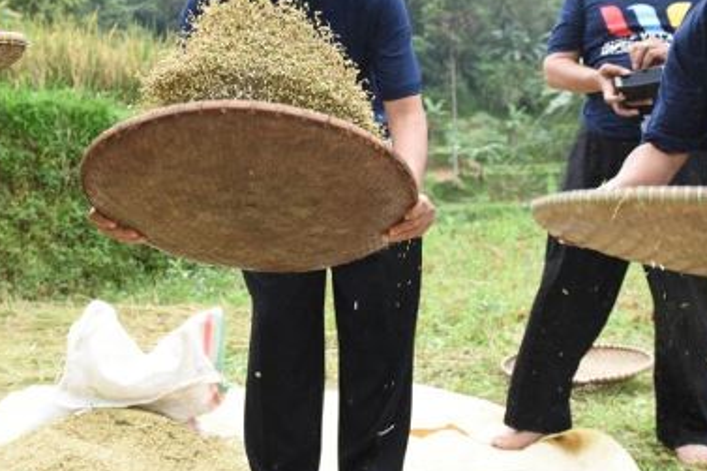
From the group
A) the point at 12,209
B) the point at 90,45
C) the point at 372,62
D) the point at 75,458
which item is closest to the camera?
the point at 372,62

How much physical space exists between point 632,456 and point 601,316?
0.49m

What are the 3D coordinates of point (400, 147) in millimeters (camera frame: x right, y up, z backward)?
(108, 208, -2613)

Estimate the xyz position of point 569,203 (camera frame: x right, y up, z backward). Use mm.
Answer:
(352, 53, -1849)

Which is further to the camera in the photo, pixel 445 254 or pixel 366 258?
pixel 445 254

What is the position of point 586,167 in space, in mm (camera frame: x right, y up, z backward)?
(747, 219, -3639)

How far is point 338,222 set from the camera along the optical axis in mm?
2196

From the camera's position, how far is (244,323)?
598 cm

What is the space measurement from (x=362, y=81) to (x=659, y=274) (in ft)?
4.33

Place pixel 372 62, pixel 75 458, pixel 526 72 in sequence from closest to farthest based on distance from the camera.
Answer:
pixel 372 62 → pixel 75 458 → pixel 526 72

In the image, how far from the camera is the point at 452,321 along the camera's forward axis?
593cm

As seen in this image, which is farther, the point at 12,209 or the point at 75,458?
the point at 12,209

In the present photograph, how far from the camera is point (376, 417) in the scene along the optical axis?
9.25ft

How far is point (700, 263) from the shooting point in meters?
2.09

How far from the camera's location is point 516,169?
13889 mm

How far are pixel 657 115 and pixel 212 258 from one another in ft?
3.47

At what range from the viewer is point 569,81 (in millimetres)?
3606

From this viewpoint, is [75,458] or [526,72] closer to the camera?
[75,458]

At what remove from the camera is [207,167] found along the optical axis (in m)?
1.99

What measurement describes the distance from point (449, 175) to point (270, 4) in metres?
12.3

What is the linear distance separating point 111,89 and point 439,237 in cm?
335

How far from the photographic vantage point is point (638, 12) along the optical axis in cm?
352

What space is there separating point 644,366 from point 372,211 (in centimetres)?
264
